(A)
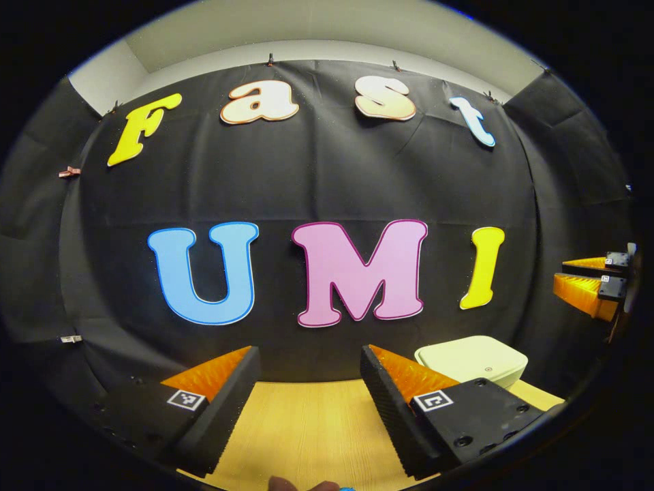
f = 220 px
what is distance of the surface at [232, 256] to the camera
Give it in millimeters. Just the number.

480

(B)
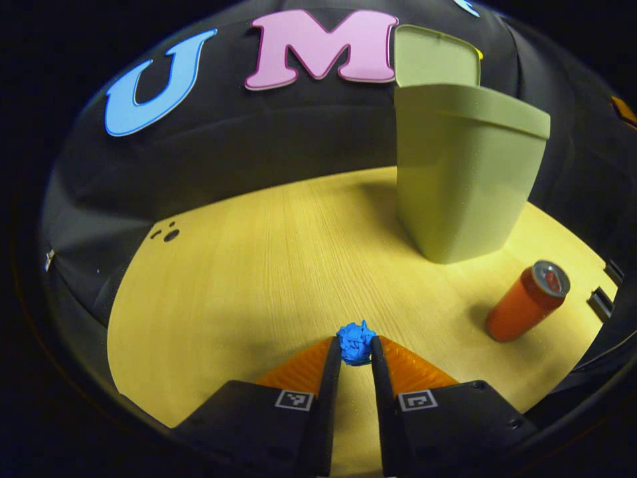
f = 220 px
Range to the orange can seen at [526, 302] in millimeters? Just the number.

114

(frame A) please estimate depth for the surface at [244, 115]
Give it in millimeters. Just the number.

483

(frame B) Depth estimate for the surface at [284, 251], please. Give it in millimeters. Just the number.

358

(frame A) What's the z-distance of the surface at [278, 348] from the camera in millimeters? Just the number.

536

